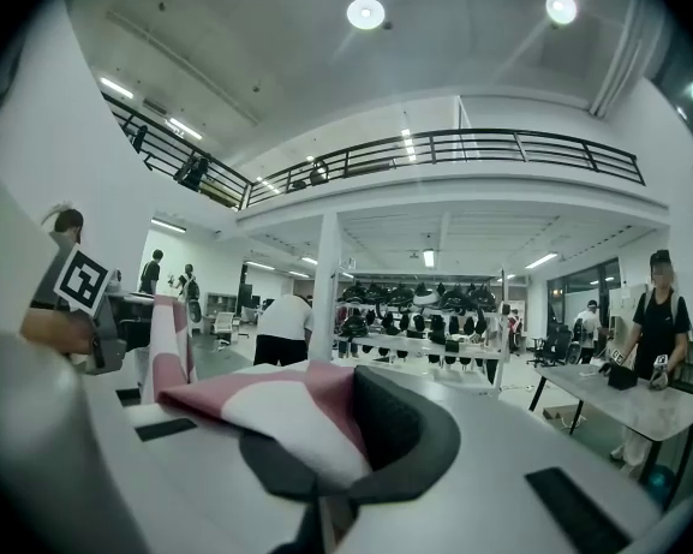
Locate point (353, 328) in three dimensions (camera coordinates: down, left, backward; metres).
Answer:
(0.636, -0.085, -2.192)

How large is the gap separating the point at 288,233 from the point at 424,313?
349.7 cm

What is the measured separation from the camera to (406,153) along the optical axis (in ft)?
7.528

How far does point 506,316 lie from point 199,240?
5928 millimetres

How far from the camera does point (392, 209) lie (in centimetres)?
214.9

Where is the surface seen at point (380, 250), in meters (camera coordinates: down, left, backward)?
(-0.675, -0.851, -4.545)

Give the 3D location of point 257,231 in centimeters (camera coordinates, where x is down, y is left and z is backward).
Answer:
(-89.1, 175.1, -335.8)

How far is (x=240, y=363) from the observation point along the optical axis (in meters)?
2.667

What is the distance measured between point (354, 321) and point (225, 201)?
3.902m

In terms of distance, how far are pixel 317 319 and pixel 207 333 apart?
3770 mm

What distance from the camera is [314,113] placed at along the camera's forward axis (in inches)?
128.36

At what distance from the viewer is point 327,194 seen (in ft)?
8.040

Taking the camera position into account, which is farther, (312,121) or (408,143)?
(312,121)

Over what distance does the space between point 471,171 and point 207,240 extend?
5511 millimetres

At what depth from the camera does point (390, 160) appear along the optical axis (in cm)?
242.7

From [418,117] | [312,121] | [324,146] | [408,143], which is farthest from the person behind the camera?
[324,146]

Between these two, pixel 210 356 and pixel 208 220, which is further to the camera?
pixel 208 220

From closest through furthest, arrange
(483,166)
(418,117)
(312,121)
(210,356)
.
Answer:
(483,166), (210,356), (312,121), (418,117)

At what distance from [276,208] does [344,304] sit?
2063mm

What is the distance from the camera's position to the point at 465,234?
3.027 m

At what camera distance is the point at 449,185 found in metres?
1.767

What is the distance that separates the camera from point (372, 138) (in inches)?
191.27

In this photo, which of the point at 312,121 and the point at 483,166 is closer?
the point at 483,166
